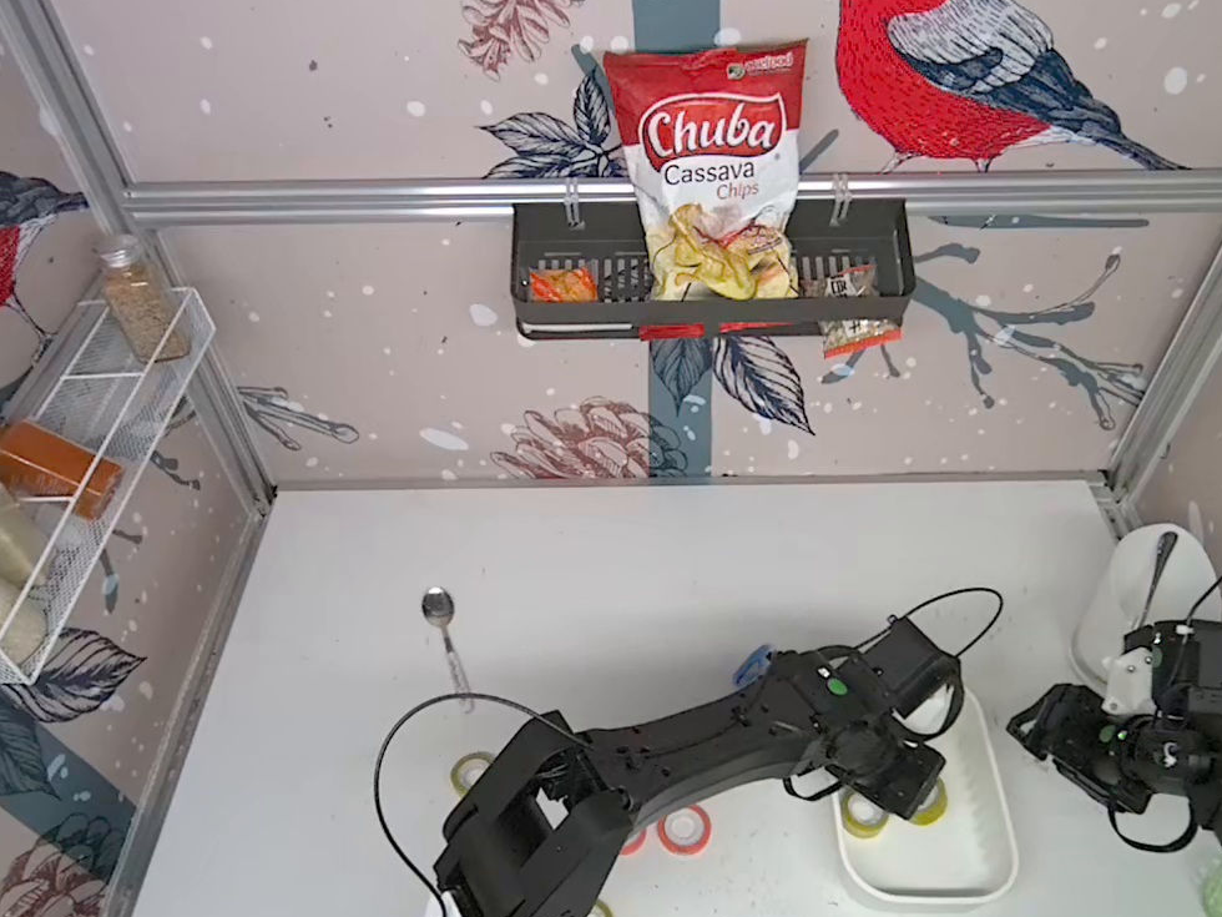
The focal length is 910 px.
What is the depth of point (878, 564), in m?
1.154
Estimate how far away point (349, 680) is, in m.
1.030
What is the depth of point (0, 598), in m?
0.645
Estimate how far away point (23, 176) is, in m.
0.829
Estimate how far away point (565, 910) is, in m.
0.529
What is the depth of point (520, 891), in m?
0.523
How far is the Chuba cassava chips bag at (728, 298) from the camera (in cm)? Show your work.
Physical size ≈ 14.1 cm
Edges: (657, 300), (799, 295)
Apparent size = √((799 - 657)² + (300 - 295)²) = 142 px
Depth = focal length · physical size / apparent size = 910 · 14.1 / 142 = 90.4 cm
